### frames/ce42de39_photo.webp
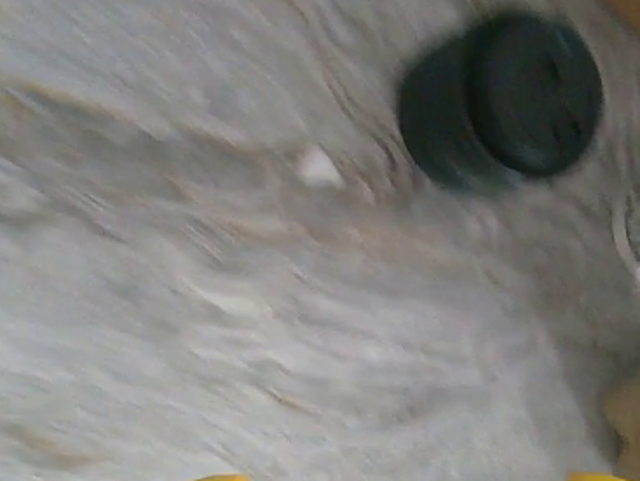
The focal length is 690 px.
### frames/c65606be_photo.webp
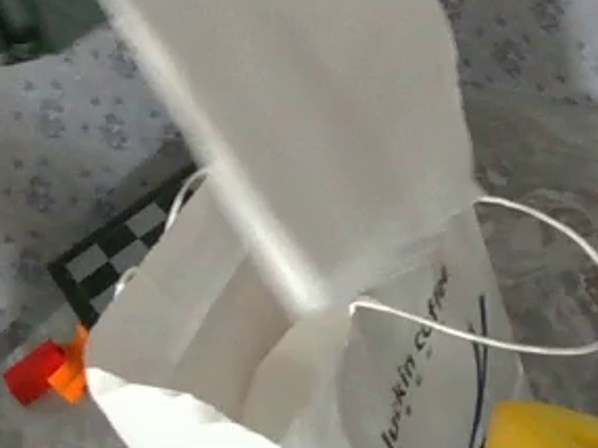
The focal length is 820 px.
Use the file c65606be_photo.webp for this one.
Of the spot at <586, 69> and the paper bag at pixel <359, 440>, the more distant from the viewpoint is the spot at <586, 69>.
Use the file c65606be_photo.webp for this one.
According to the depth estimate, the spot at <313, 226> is 233 millimeters from the camera.
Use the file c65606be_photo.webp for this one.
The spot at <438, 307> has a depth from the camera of 446 millimeters.
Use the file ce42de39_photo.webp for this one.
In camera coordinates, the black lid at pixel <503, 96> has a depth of 307 millimeters.
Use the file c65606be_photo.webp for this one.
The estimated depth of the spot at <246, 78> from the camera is 232 millimeters.
